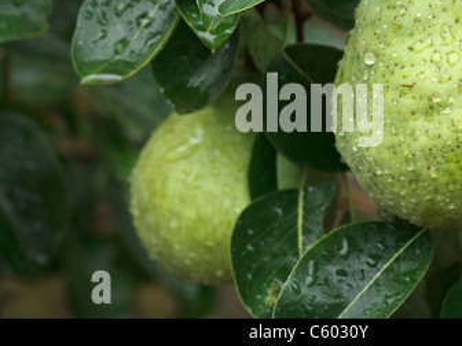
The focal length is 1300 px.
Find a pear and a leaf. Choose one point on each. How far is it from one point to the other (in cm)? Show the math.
Pear: pixel (446, 103), depth ≈ 42.0 cm
Leaf: pixel (356, 272), depth ≈ 46.7 cm
Gap across the image ≈ 6.6 cm
Depth gap = 46.7 - 42.0 = 4.7 cm
Total distance = sqrt(gap across the image^2 + depth gap^2) = sqrt(6.6^2 + 4.7^2) = 8.1 cm
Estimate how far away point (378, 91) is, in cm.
42.7
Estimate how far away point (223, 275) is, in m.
0.543
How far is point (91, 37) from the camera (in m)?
0.491
